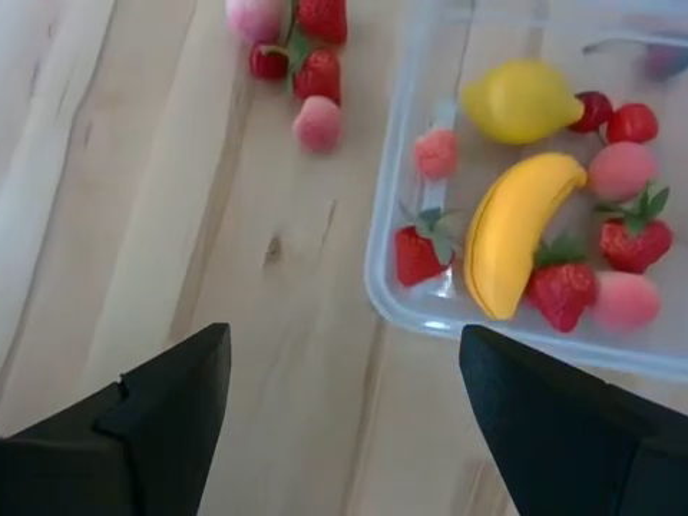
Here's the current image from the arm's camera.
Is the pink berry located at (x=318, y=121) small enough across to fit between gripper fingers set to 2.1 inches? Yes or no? Yes.
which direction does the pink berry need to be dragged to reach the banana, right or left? Right.
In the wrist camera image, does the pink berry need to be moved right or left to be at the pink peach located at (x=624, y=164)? Right.
